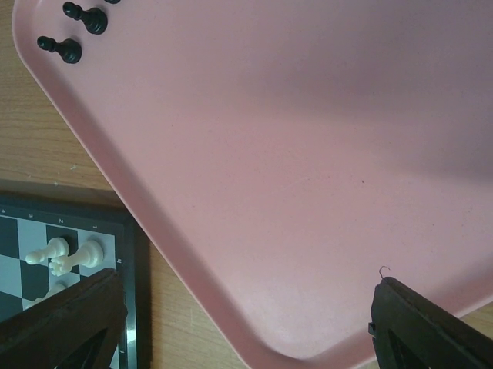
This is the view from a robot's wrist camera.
Using the gripper's own axes, the move from the fingertips to the pink tray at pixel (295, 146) is 2 cm to the right, 2 cm up and 8 cm forward.
I need to move sideways to line up with the board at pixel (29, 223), and the move is 16 cm to the left.
The gap from the gripper tips to the black pawn at pixel (69, 49) is around 20 cm.
Along the tool axis, the board sits beyond the tool tip by 11 cm.
